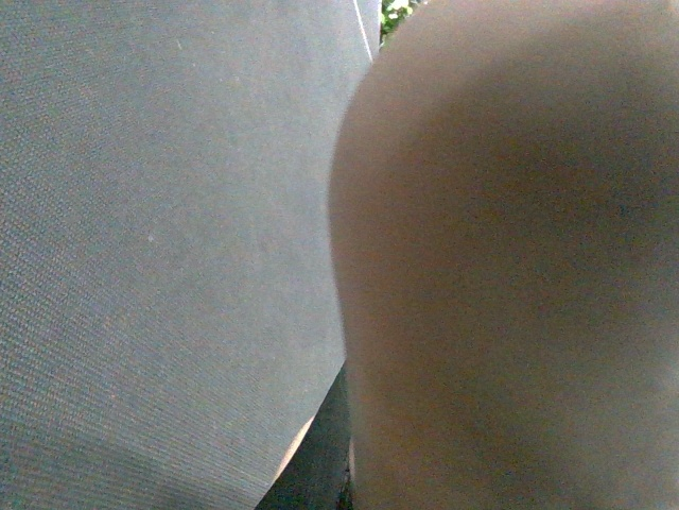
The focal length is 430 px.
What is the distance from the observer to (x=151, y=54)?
249mm

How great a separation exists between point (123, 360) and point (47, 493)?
55 mm

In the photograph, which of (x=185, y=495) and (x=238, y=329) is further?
(x=238, y=329)

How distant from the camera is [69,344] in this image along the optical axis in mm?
167

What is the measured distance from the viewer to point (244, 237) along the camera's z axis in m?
0.291

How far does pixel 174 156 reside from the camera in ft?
0.808

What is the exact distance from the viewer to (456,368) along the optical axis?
0.051 meters

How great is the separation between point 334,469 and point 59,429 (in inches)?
5.47

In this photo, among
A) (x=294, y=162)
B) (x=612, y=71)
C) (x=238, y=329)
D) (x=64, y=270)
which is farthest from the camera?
(x=294, y=162)

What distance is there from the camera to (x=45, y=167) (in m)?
0.173

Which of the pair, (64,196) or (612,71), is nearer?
(612,71)

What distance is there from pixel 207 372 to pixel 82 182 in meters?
0.109

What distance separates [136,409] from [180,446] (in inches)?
1.20

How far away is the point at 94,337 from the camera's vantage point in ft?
0.584

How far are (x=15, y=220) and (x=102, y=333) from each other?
5.5cm

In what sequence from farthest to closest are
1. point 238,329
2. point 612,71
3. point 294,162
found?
point 294,162
point 238,329
point 612,71

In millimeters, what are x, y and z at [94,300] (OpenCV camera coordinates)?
(-109, 15, 182)

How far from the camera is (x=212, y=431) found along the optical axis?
0.220m

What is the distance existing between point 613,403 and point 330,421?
0.146 feet

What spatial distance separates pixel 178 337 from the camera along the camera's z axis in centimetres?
21.5

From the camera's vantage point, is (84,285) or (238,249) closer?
(84,285)

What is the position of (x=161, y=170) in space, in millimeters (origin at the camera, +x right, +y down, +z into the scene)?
(-103, -51, 234)

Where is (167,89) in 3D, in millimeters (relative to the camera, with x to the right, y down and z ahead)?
(-109, -104, 255)
